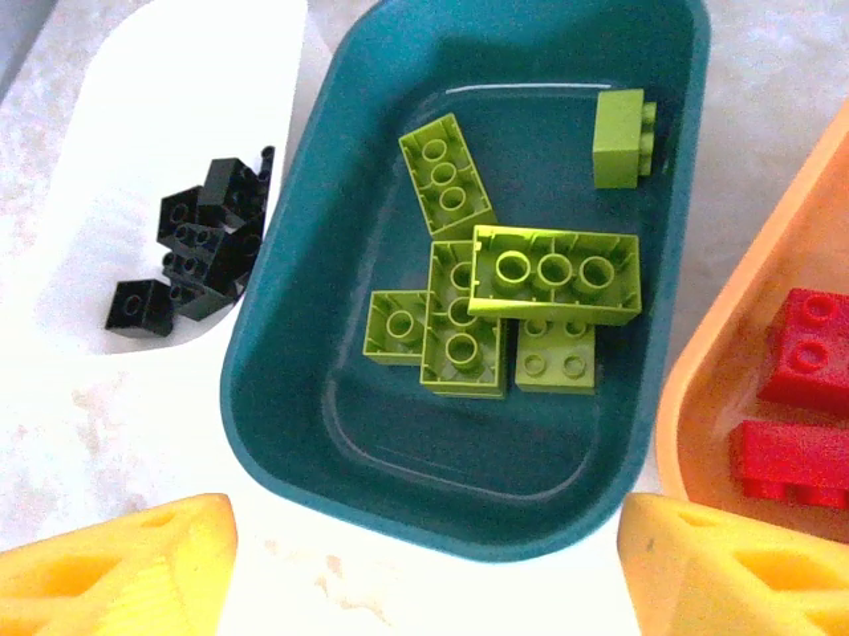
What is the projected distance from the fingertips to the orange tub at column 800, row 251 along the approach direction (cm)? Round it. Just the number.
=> 13
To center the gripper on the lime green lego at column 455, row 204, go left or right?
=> right
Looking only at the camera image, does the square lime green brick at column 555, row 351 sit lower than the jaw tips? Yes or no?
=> no
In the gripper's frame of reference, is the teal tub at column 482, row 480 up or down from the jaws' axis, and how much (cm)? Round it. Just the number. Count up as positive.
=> -9
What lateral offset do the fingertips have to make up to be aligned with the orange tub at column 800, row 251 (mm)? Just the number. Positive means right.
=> +151
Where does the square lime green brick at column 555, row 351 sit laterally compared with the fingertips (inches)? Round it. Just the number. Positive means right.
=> +2
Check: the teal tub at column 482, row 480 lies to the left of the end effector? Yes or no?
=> no
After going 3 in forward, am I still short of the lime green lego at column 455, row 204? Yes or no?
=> yes
